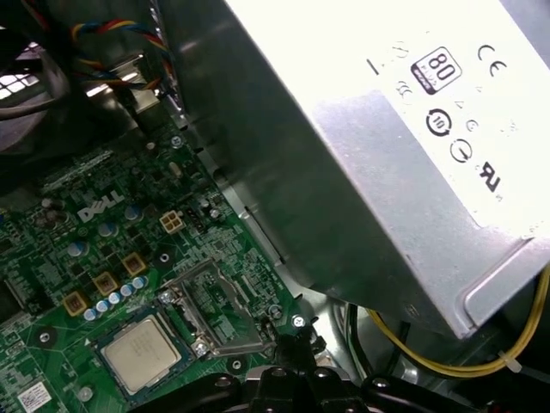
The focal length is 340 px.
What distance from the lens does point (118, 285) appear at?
18.8 cm

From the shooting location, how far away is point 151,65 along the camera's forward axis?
18.1cm

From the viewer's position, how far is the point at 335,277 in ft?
0.433

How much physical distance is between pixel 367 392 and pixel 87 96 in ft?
0.462

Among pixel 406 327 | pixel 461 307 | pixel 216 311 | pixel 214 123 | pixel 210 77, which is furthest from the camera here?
pixel 406 327

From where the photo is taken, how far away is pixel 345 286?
12.7cm

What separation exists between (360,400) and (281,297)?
116mm

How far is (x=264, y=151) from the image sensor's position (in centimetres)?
11.6

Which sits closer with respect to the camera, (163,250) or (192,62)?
(192,62)

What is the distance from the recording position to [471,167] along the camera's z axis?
7.8 cm

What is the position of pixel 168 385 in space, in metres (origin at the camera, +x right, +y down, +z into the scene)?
(-0.060, 0.098, 0.190)

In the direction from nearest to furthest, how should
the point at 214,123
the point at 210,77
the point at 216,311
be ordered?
the point at 210,77
the point at 214,123
the point at 216,311

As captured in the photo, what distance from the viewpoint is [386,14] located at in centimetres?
8.0

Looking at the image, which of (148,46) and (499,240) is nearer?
(499,240)

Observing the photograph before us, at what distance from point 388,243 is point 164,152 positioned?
0.552ft

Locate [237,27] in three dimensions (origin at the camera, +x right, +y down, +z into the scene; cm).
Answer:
(-0.8, -4.2, 7.7)

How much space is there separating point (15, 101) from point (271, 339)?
173 millimetres

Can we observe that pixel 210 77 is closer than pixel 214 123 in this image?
Yes

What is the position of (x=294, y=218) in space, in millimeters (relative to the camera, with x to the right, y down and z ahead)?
(8, 3, 134)

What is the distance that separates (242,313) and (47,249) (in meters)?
0.117

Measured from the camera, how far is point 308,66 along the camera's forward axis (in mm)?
76

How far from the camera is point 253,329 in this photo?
201 millimetres
